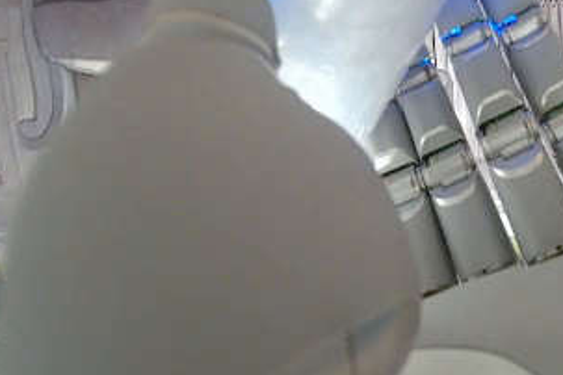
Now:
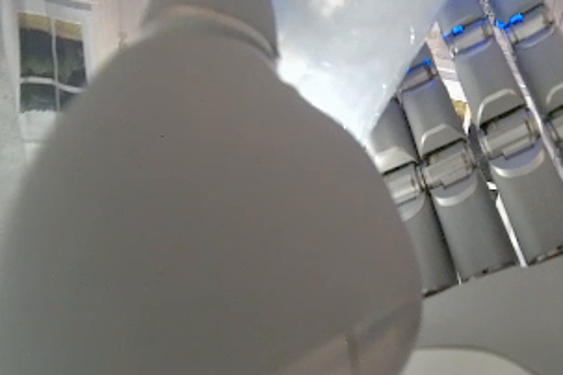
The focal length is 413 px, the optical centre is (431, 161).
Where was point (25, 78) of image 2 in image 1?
out of view
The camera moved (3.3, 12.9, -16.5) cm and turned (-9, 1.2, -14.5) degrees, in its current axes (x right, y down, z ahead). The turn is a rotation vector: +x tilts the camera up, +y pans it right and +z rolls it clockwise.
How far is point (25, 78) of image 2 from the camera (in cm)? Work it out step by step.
Match in image 1: out of view, so can't triangulate
Depth by eye ~ 86.0 cm
